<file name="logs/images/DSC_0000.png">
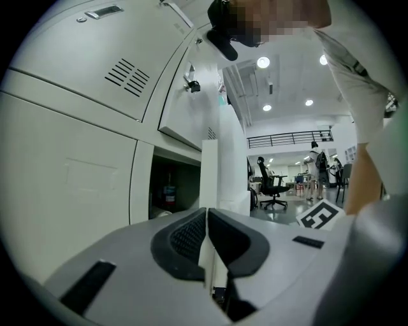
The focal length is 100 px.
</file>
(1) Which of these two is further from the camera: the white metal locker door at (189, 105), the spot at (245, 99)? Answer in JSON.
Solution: {"answer": "spot at (245, 99)"}
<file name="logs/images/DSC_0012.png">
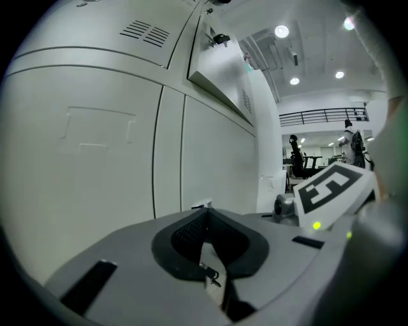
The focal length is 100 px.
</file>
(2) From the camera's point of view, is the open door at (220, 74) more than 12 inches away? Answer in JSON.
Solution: {"answer": false}
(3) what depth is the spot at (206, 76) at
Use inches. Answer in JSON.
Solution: {"answer_in": 4.7}
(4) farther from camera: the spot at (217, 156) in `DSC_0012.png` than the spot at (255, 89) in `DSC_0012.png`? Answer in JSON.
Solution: {"answer": false}
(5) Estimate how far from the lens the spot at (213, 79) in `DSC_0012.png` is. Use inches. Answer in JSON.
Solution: {"answer_in": 5.2}
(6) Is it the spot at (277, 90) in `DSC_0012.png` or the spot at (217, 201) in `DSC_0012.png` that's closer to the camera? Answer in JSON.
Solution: {"answer": "spot at (217, 201) in `DSC_0012.png`"}
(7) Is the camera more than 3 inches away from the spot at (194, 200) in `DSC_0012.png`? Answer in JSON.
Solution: {"answer": true}
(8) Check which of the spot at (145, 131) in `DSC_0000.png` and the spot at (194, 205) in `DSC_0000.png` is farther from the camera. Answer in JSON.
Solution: {"answer": "spot at (194, 205) in `DSC_0000.png`"}
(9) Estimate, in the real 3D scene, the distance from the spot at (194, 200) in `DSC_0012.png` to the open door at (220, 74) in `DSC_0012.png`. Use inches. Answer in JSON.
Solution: {"answer_in": 9.2}
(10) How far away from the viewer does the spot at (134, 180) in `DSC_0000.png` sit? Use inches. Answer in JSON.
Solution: {"answer_in": 4.7}
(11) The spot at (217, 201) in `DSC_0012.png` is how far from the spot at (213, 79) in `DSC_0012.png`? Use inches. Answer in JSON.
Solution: {"answer_in": 8.3}
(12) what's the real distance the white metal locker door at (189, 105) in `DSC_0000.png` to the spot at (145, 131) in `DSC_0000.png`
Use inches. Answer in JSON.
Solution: {"answer_in": 5.9}
